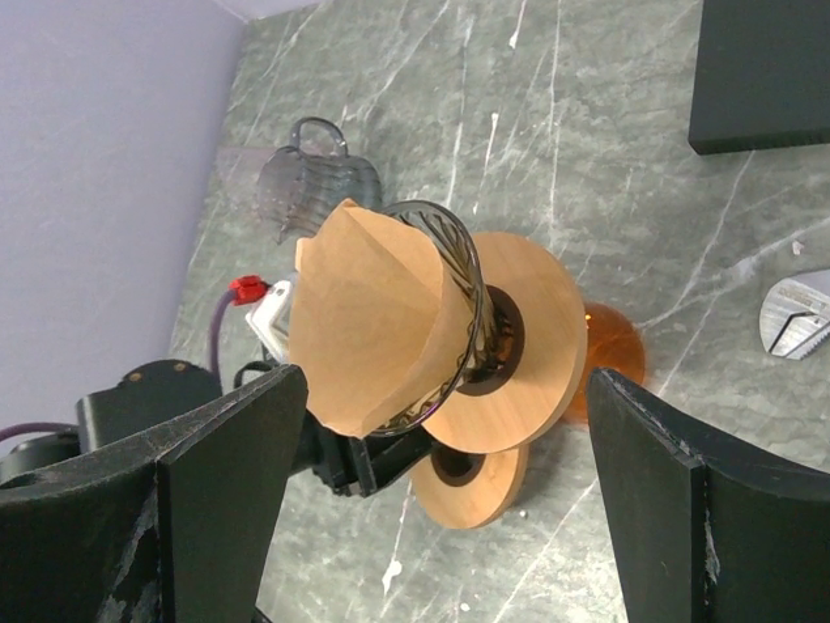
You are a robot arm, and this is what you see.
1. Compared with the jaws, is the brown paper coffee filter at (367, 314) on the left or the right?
left
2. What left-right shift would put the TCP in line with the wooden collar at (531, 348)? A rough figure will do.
right: 4 cm
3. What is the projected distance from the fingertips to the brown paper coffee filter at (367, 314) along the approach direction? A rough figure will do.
11 cm
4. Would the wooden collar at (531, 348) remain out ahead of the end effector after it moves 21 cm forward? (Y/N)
N
